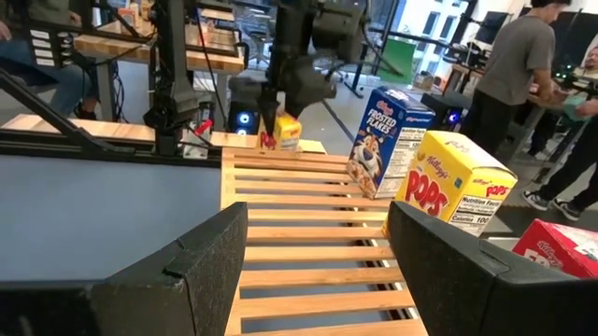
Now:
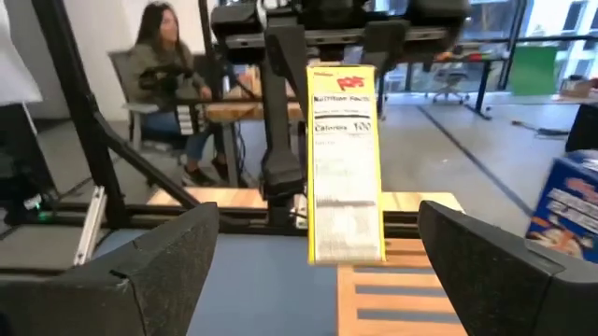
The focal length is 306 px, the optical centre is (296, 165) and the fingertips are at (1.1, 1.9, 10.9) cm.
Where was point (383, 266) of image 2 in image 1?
[258, 165]
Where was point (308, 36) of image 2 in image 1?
out of view
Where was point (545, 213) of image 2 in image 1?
[365, 126]
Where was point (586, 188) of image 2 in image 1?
[385, 106]
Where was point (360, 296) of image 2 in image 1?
[238, 181]
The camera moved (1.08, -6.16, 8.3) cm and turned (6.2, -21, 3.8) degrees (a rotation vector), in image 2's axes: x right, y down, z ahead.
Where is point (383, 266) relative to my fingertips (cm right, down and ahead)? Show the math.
In image 1: (258, 165)
Lens distortion: small
Corrected for the turn = (258, 165) rotated by (-6.2, 21, -3.8) degrees = (373, 198)
Parallax in y = 198 − 266 = -68 px
Pixels from centre = 198 − 165 = 33 px
Depth = (focal length × move down − pixels from centre × move ahead) / parallax = (306 × (-6.16) − 33 × 8.3) / (-68) = (-1884.96 − 273.9) / (-68) = -2158.86 / (-68) = 31.7 cm
Right of the camera = (x − centre x) × depth / focal length = (383 − 296) × 31.7 / 306 = 9.0 cm
Down from the camera = (y − centre y) × depth / focal length = (266 − 165) × 31.7 / 306 = 10.5 cm
From the fingertips = (right, down, depth) − fingertips = (9.0, 10.5, 31.7) − (1.1, 1.9, 10.9) = (7.9, 8.6, 20.8) cm
Between the fingers? no
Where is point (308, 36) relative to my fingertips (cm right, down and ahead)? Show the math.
In image 1: out of view, so can't triangulate
Estimated depth ≈ 23.0 cm
Right of the camera = (x − centre x) × depth / focal length = (308 − 296) × 23.0 / 306 = 0.9 cm
Down from the camera = (y − centre y) × depth / focal length = (36 − 165) × 23.0 / 306 = -9.7 cm
From the fingertips = (right, down, depth) − fingertips = (0.9, -9.7, 23.0) − (1.1, 1.9, 10.9) = (-0.2, -11.6, 12.1) cm
Between the fingers? no
